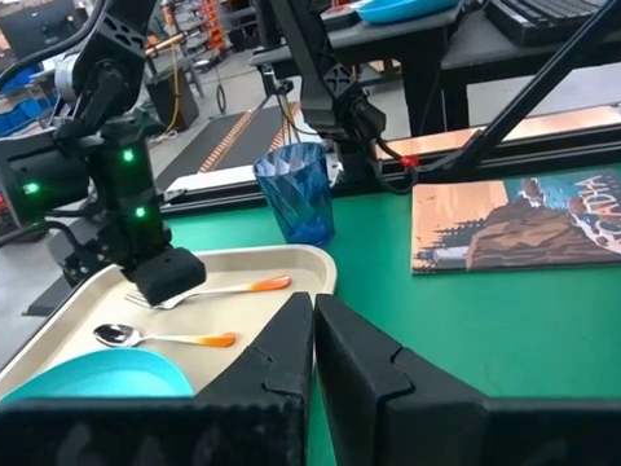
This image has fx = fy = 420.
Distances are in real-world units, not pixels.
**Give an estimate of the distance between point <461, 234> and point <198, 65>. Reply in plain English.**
The distance separating point <461, 234> and point <198, 65> is roughly 558.4 centimeters.

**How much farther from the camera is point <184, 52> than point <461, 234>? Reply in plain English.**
How much farther point <184, 52> is than point <461, 234> from the camera: 470.9 centimeters.

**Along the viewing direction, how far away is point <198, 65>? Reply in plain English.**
The distance between the lens and point <198, 65> is 534.8 centimeters.

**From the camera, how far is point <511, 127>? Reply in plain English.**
Along the camera's viewing axis, point <511, 127> is 53.2 centimeters out.

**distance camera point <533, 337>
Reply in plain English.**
Relative to the camera, point <533, 337> sits at a depth of 35.2 centimeters.

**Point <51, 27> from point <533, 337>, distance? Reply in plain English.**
Point <51, 27> and point <533, 337> sit about 500.1 centimeters from each other.

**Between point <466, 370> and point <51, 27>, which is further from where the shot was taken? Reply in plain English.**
Between point <51, 27> and point <466, 370>, the greater distance from the camera belongs to point <51, 27>.

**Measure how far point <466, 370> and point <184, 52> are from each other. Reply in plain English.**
A straight line from point <466, 370> to point <184, 52> would be 566.5 centimeters long.

